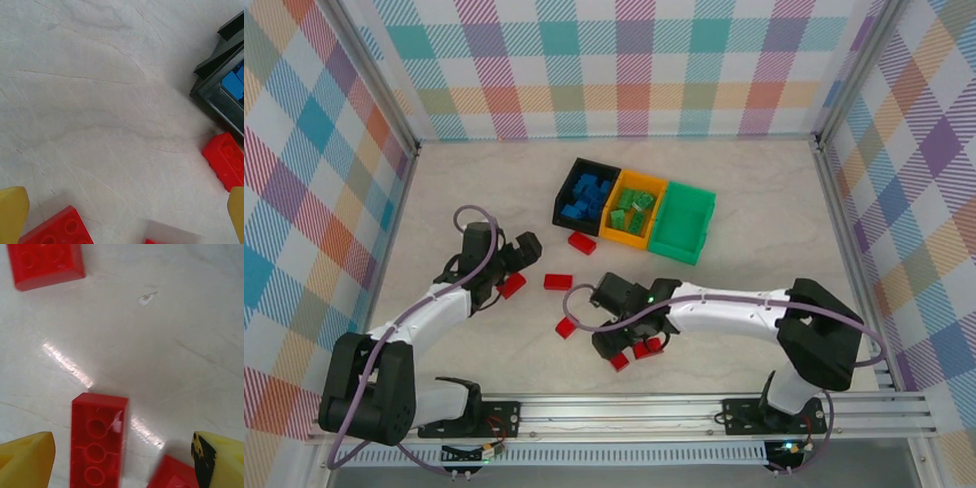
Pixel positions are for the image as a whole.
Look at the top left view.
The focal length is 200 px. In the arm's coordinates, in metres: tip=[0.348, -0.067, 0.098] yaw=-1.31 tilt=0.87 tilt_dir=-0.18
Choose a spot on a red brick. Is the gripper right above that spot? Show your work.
Red brick: pixel (230, 160)
Spot straight below the gripper: (83, 192)
Gap right in the image ≈ 0.146 m
Gap up in the image ≈ 0.029 m
Image right, in the arm's axes = (cos(yaw), sin(yaw)) = (cos(-1.31), sin(-1.31)) = (0.258, -0.966)
Image up, in the arm's axes = (-sin(yaw), cos(yaw)) = (0.966, 0.258)
Move = gap right × image right + gap up × image up = 0.146 × (0.258, -0.966) + 0.029 × (0.966, 0.258) = (0.066, -0.134) m
New position = tip + move = (0.348, -0.067) + (0.066, -0.134) = (0.414, -0.201) m
Distance to move = √(0.066² + (-0.134)²) = 0.149 m
Lined up (within 0.02 m)? 0.149 ≥ 0.02, so no
